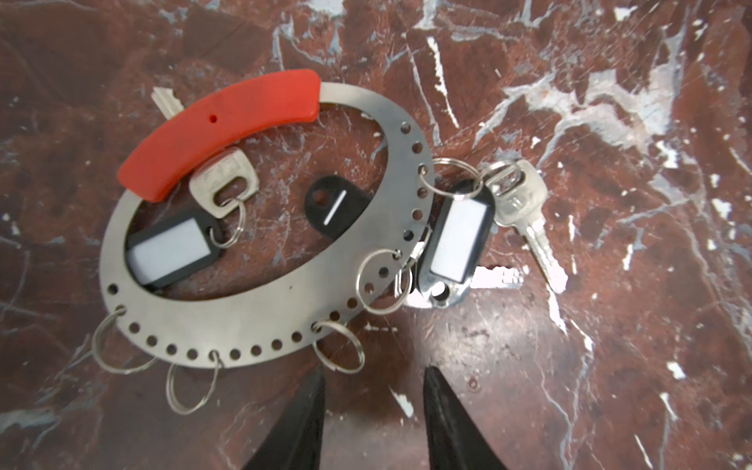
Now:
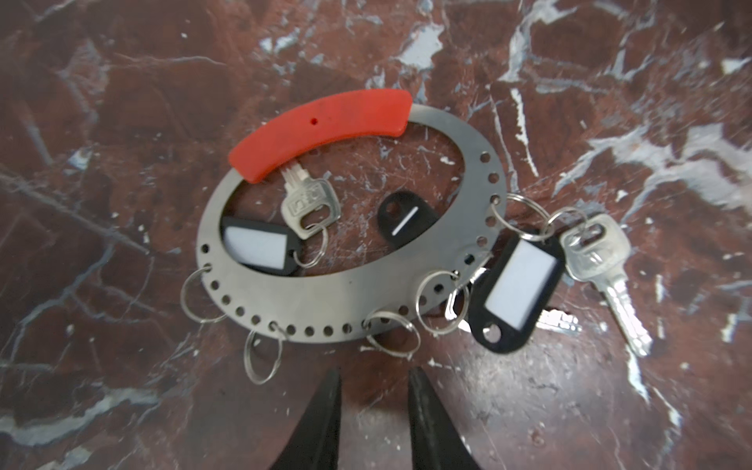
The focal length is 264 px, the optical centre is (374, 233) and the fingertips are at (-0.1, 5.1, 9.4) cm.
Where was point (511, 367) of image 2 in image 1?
[445, 320]
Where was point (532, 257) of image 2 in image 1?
[465, 211]
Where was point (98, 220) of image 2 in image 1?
out of view
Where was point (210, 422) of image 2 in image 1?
[127, 431]
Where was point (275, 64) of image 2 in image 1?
[162, 9]
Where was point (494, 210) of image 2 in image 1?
[424, 181]
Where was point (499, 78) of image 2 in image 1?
[414, 26]
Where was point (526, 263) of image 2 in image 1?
[461, 219]
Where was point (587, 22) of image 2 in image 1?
out of view
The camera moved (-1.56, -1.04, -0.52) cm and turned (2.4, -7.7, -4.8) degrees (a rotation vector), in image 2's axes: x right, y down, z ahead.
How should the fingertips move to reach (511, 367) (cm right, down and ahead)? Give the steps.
Match in image 1: (445, 320)
Lens distortion: small
With the camera's turn undone = (445, 320) rotated by (-2.4, 7.7, 4.8) degrees = (477, 344)
Parallax in x = 477 - 511 = -34 px
Pixels from centre = 477 - 374 = 103 px
Depth = (focal length * move right - pixels from centre * move ahead) / parallax = (264 * (-1.56) - 103 * (-0.52)) / (-34) = (-411.84 - (-53.56)) / (-34) = -358.28 / (-34) = 10.5 cm
Right of the camera ≈ 5.4 cm
Down from the camera ≈ 5.0 cm
Offset = (right, down, depth) - fingertips = (5.4, 5.0, 10.5) - (-0.1, 5.1, 9.4) = (5.5, -0.1, 1.1) cm
Between the fingers? no
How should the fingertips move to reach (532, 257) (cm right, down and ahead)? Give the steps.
Match in image 1: (465, 211)
Lens distortion: small
With the camera's turn undone = (465, 211) rotated by (-2.4, 7.7, 4.8) degrees = (508, 231)
Parallax in y = 231 - 257 = -26 px
Pixels from centre = 231 - 233 = -2 px
Depth = (focal length * move down - pixels from centre * move ahead) / parallax = (264 * (-1.04) - (-2) * (-0.52)) / (-26) = (-274.56 - 1.04) / (-26) = -275.6 / (-26) = 10.6 cm
Right of the camera = (x - centre x) * depth / focal length = (532 - 374) * 10.6 / 264 = 6.3 cm
Down from the camera = (y - centre y) * depth / focal length = (257 - 233) * 10.6 / 264 = 1.0 cm
Offset = (right, down, depth) - fingertips = (6.3, 1.0, 10.6) - (-0.1, 5.1, 9.4) = (6.4, -4.1, 1.2) cm
Between the fingers? no
